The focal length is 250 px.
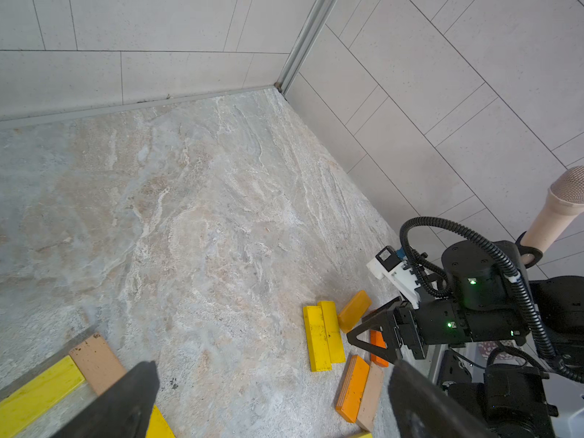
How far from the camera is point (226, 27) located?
1.553 feet

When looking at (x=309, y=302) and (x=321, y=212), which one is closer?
(x=309, y=302)

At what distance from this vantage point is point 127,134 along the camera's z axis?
379 millimetres

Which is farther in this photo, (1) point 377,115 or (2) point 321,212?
(1) point 377,115

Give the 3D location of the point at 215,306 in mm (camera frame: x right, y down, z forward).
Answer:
(-106, 113, 325)

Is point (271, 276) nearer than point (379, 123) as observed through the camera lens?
Yes

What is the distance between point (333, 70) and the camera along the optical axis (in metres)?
0.667

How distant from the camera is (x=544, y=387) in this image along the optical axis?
380mm

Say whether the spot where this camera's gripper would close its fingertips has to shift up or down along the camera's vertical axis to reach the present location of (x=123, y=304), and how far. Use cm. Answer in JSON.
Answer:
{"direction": "down", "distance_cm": 4.1}

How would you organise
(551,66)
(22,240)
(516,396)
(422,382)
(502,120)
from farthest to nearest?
(502,120), (551,66), (516,396), (22,240), (422,382)

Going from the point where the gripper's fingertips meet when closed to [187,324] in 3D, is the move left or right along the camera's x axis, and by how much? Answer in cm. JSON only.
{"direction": "left", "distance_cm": 12.6}

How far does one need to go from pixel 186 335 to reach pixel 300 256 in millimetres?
228

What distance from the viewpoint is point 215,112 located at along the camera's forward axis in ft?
1.685

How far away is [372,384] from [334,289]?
0.487 ft

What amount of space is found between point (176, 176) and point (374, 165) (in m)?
0.528

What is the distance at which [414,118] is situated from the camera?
24.25 inches

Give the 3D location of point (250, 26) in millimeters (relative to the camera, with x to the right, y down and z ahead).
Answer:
(-89, -370, 514)

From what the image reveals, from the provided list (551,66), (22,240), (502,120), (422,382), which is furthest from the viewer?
(502,120)

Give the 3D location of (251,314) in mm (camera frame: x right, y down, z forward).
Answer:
(-60, 131, 347)

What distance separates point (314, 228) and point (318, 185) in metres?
0.122

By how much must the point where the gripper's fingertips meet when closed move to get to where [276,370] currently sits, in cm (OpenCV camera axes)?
(-1.5, 14.1, 23.7)

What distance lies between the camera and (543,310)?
284mm

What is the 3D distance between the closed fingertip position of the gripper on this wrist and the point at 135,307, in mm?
261

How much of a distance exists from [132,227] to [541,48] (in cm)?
73.5

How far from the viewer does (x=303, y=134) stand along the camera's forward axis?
0.657 m

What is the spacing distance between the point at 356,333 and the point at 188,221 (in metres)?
0.301

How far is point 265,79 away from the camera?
26.79 inches
